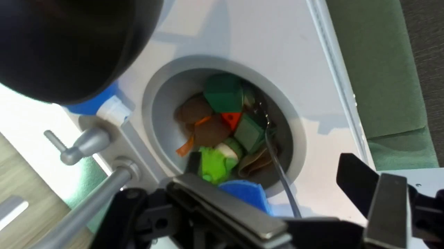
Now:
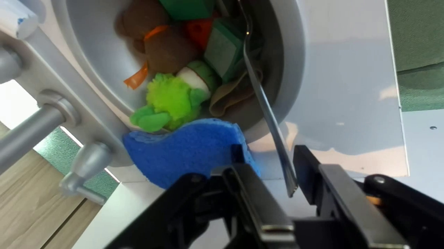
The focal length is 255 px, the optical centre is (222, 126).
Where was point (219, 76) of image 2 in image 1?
[245, 149]
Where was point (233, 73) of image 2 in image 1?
[256, 148]
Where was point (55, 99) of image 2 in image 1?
[128, 163]
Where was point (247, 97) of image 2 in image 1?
[265, 164]
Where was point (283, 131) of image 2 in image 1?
[294, 190]
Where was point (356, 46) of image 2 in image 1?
[334, 142]
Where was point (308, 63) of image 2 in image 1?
[308, 149]
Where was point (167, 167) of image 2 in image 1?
hidden
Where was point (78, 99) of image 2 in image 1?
[143, 163]
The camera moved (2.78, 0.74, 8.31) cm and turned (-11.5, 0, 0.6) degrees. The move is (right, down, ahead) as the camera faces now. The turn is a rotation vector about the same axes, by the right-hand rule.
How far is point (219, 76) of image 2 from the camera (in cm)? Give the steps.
In image 1: (245, 149)
Lens distortion: small
Without the rotation = (245, 149) rotated by (11.5, 0, -0.6) degrees = (245, 97)
Parallax in x = 245 - 219 = 26 px
Pixels from centre = 245 - 222 = 23 px
Depth = (focal length * move right - pixels from centre * move ahead) / parallax = (255 * 2.78 - 23 * 8.31) / 26 = (708.9 - 191.13) / 26 = 517.77 / 26 = 19.9 cm
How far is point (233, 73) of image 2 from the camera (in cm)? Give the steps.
In image 1: (256, 148)
Lens distortion: small
Without the rotation = (256, 148) rotated by (11.5, 0, -0.6) degrees = (256, 96)
Parallax in x = 256 - 233 = 23 px
Pixels from centre = 256 - 222 = 34 px
Depth = (focal length * move right - pixels from centre * move ahead) / parallax = (255 * 2.78 - 34 * 8.31) / 23 = (708.9 - 282.54) / 23 = 426.36 / 23 = 18.5 cm
